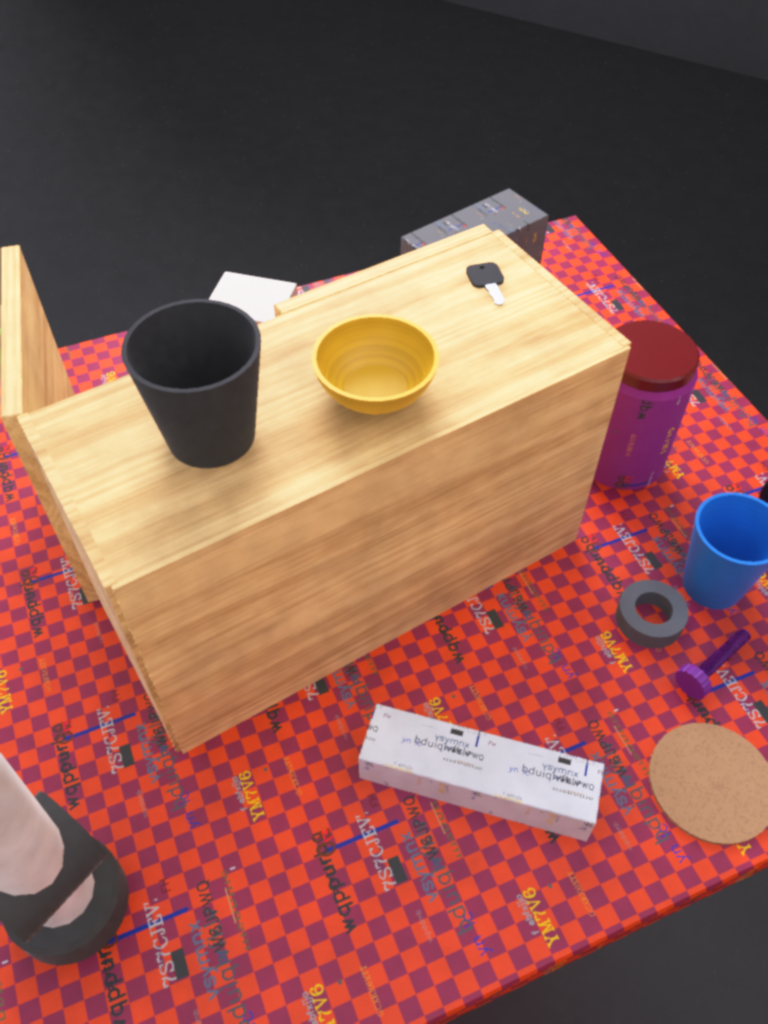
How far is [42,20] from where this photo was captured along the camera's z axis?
11.525 ft

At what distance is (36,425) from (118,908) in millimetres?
333

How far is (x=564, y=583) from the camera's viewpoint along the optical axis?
80.9cm

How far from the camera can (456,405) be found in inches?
24.34

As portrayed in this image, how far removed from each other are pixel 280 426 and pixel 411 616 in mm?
233

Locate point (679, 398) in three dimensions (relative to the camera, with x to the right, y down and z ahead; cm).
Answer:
(25.4, -9.8, 77.9)

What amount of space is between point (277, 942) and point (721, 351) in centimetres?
209.4

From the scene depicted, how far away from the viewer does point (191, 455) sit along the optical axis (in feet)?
1.872

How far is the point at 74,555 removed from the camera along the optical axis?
74.0 centimetres

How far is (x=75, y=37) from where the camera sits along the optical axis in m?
3.426

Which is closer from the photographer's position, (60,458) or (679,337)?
(60,458)

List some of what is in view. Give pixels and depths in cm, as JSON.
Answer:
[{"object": "coaster", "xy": [710, 783], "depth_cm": 69.2}]

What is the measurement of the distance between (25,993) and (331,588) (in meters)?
0.339

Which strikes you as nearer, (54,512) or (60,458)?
(60,458)

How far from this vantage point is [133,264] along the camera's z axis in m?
2.572

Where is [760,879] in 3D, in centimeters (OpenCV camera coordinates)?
(63.9, 62.4, 153.6)

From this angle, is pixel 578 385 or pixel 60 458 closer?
pixel 60 458

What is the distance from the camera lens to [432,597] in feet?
2.491
